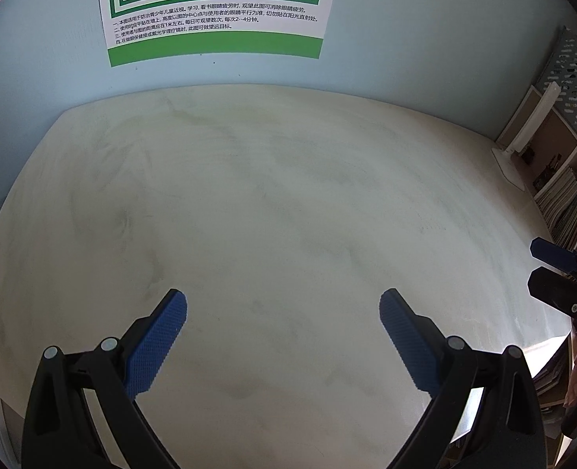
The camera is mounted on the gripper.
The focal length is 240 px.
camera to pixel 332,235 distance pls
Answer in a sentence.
The image puts pixel 332,235 at a depth of 28.9cm.
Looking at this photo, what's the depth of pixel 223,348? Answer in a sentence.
Relative to the camera, pixel 223,348 sits at a depth of 20.7cm.
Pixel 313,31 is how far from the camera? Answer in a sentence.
Pixel 313,31 sits 36.3cm from the camera.
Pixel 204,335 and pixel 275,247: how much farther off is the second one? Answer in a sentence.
The camera's distance to pixel 275,247 is greater than its distance to pixel 204,335 by 6.1cm.
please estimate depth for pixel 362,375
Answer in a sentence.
The depth of pixel 362,375 is 20.8cm.
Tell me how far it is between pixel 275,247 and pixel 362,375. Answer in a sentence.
Pixel 275,247 and pixel 362,375 sit about 16.9cm from each other.
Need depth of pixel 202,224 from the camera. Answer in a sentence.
Seen from the camera, pixel 202,224 lies at a depth of 27.2cm.
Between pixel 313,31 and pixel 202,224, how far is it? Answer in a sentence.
Between pixel 202,224 and pixel 313,31, the distance is 43.7cm.
